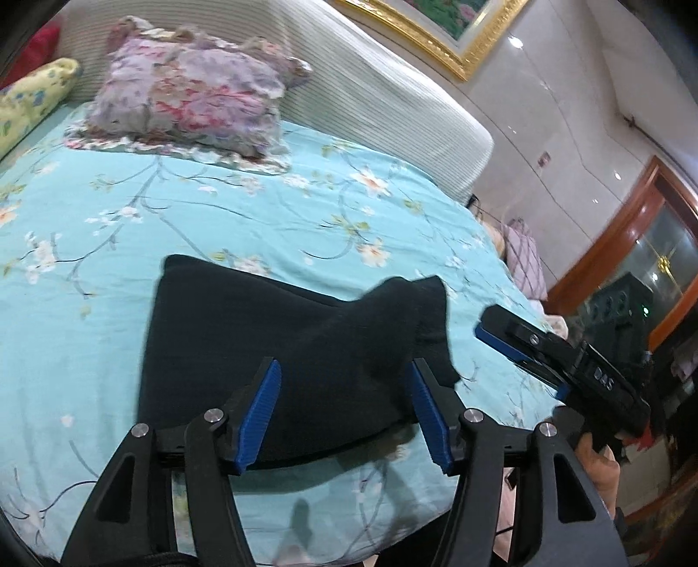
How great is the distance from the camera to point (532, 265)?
1.302 m

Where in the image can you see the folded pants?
[279, 349]

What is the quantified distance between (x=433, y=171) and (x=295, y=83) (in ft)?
1.635

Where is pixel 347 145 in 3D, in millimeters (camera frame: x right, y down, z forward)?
(9, -347, 565)

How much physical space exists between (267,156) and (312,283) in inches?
11.77

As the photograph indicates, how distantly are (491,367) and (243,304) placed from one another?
1.167ft

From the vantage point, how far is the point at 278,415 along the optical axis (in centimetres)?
14.8

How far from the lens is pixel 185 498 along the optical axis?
119 millimetres

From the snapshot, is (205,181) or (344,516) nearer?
(344,516)

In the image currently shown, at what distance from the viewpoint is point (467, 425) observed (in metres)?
0.069

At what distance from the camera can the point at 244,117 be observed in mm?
369

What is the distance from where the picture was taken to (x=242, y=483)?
14.7 cm

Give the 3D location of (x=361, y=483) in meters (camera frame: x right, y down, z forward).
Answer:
(0.015, 0.159, 0.183)

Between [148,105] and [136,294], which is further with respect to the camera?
[148,105]

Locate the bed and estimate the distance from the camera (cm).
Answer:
[131,227], 22.7 cm

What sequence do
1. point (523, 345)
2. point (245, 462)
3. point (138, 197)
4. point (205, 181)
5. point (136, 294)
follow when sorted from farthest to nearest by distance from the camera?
point (205, 181) > point (138, 197) > point (136, 294) > point (523, 345) > point (245, 462)

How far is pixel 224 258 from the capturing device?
0.276 meters

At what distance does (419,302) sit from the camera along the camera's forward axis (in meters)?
0.200
